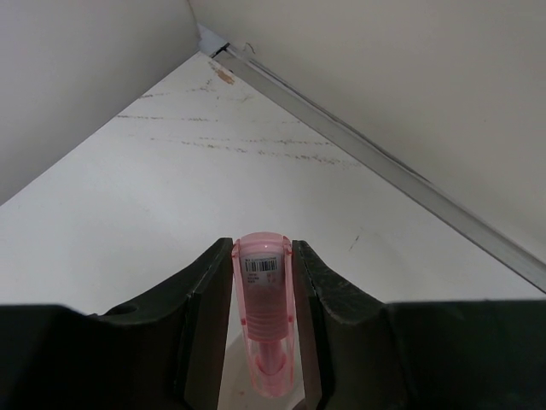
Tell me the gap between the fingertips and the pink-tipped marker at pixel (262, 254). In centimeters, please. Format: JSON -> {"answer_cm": 1.6}
